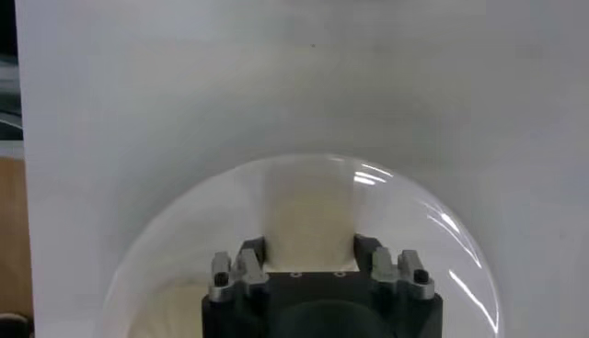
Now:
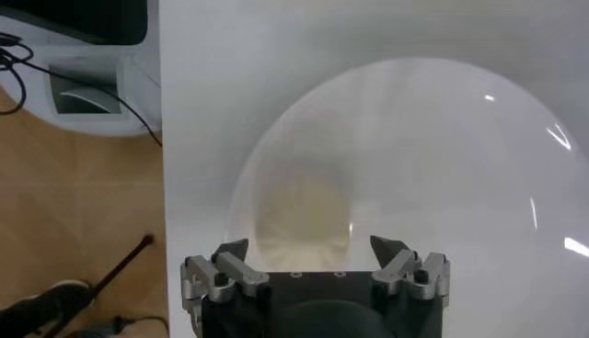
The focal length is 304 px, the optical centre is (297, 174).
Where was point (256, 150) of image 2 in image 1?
[128, 253]
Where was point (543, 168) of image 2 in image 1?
[446, 260]
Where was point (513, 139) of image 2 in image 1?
[415, 231]
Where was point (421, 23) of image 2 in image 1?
[321, 104]
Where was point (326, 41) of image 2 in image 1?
[216, 123]
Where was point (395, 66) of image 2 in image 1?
[282, 161]
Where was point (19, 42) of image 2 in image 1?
out of view
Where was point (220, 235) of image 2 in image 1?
[102, 334]
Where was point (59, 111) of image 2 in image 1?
out of view
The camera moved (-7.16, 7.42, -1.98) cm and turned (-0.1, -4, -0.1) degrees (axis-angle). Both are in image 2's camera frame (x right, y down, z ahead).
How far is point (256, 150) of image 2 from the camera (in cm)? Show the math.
Match in image 1: (128, 253)
Lens distortion: small
Without the rotation = (128, 253) rotated by (0.1, 4, 0.1) degrees = (155, 249)
Disparity in x = 155 - 256 = -101 px
Pixels from centre = 155 - 297 = -142 px
Depth = (focal length * move right - pixels from centre * move ahead) / disparity = (304 * (-7.16) - (-142) * (-1.98)) / (-101) = (-2176.64 - 281.16) / (-101) = -2457.8 / (-101) = 24.3 cm
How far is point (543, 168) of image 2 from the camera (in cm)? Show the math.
Match in image 1: (446, 260)
Lens distortion: small
Without the rotation = (446, 260) rotated by (0.1, 4, 0.1) degrees = (473, 263)
Disparity in y = 263 - 168 = 95 px
Pixels from centre = 263 - 174 = 89 px
Depth = (focal length * move down - pixels from centre * move ahead) / disparity = (304 * 7.42 - 89 * (-1.98)) / 95 = (2255.68 - (-176.22)) / 95 = 2431.9 / 95 = 25.6 cm
